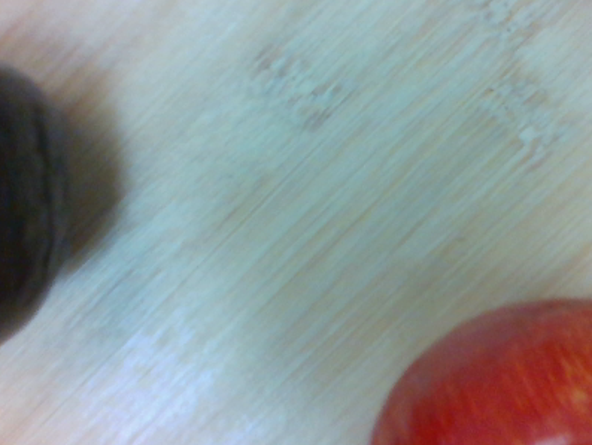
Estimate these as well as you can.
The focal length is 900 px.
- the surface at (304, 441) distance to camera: 0.19 meters
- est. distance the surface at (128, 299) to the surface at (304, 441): 0.05 meters
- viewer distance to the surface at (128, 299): 0.19 meters
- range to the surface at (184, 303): 0.19 meters
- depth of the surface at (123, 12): 0.18 meters
